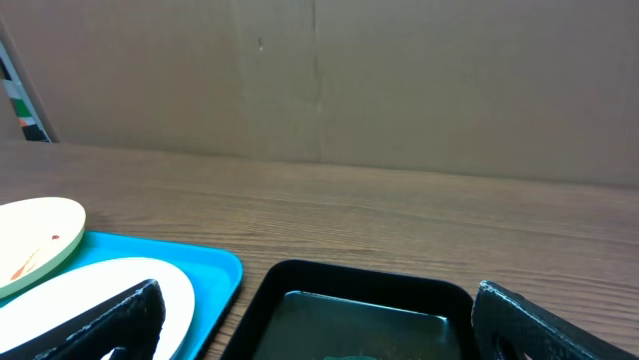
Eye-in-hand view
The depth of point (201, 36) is 60.2 cm.
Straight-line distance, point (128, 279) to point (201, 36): 45.3 cm.
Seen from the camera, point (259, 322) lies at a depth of 28.8 cm.
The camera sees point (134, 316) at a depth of 8.1 cm.
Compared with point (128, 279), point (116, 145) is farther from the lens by 46.4 cm.
